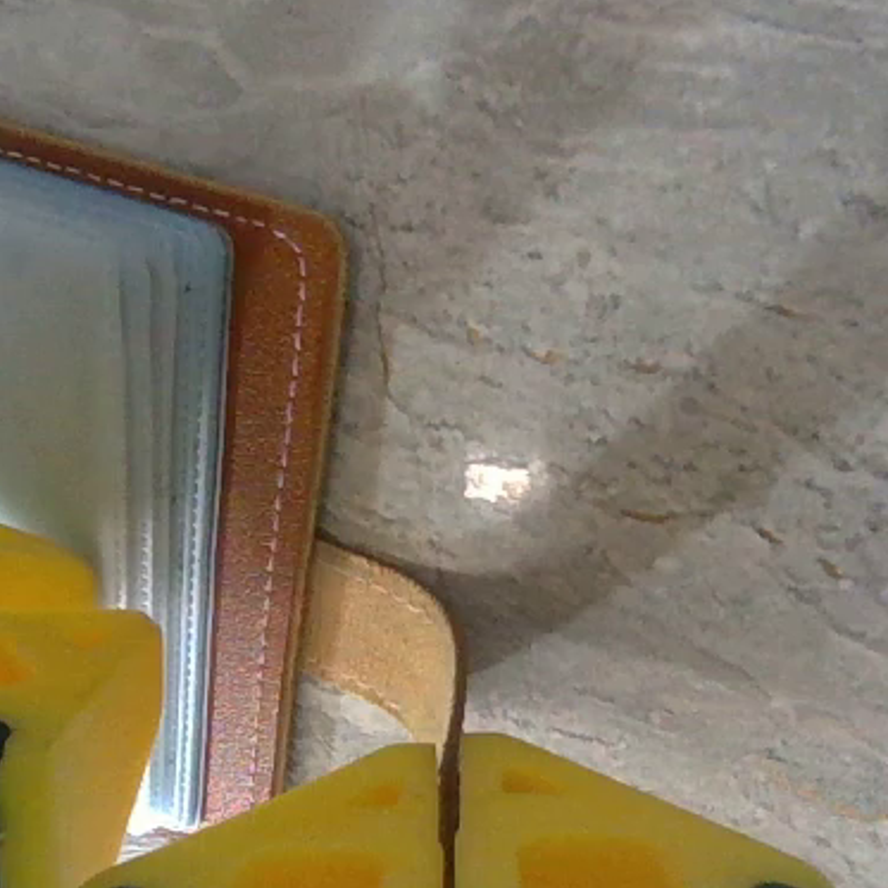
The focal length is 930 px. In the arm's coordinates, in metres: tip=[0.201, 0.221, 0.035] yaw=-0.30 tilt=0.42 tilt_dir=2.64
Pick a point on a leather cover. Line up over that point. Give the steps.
Leather cover: at (379, 636)
Going straight down, the gripper lands at: (525, 658)
Error right in the picture ≈ -0.019 m
Error up in the picture ≈ -0.001 m
Picture right, in the arm's axes = (cos(yaw), sin(yaw)) = (cos(-0.30), sin(-0.30)) = (0.955, -0.296)
Picture up, in the arm's axes = (-sin(yaw), cos(yaw)) = (0.296, 0.955)
Move = error right · picture right + error up · picture up = -0.019 · (0.955, -0.296) + (-0.001) · (0.296, 0.955) = (-0.018, 0.005) m
Goal = tip + move = (0.201, 0.221) + (-0.018, 0.005) = (0.183, 0.226) m
Distance to move = √((-0.018)² + 0.005²) = 0.019 m
Lined up before moving (within 0.02 m)? 0.019 < 0.02, so yes
